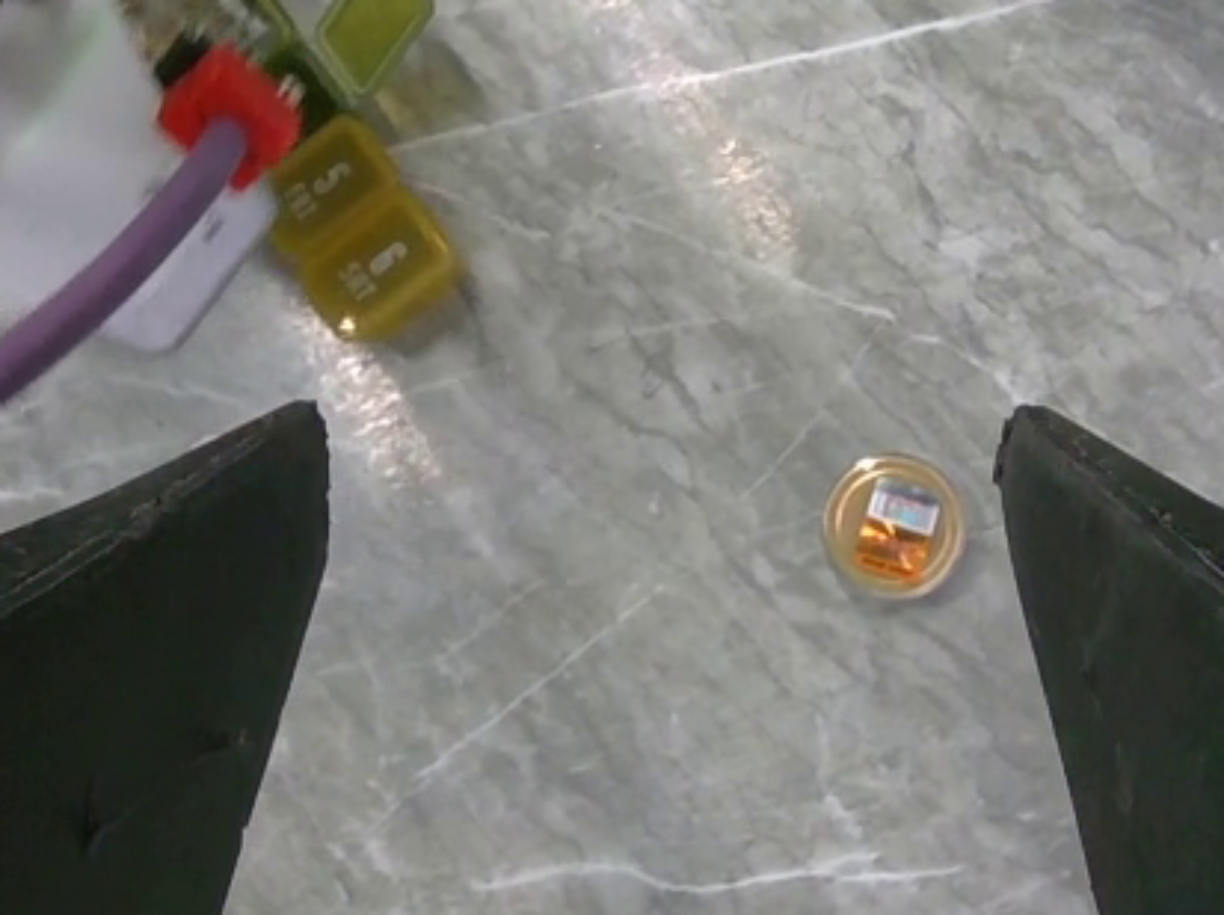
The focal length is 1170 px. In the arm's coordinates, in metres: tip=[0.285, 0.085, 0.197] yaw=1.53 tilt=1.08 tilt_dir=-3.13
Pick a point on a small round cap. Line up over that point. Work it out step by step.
Small round cap: pixel (893, 528)
Going straight down, the gripper lands at: (761, 490)
Offset right in the picture: about 0.036 m
Offset up in the picture: about -0.011 m
Picture right, in the arm's axes = (cos(yaw), sin(yaw)) = (cos(1.53), sin(1.53)) = (0.041, 0.999)
Picture up, in the arm's axes = (-sin(yaw), cos(yaw)) = (-0.999, 0.041)
Move = offset right * picture right + offset up * picture up = 0.036 * (0.041, 0.999) + (-0.011) * (-0.999, 0.041) = (0.012, 0.036) m
Goal = tip + move = (0.285, 0.085) + (0.012, 0.036) = (0.297, 0.121) m
Length of the move = sqrt(0.012^2 + 0.036^2) = 0.038 m
Lined up before moving (within 0.02 m)? 0.038 >= 0.02, so no
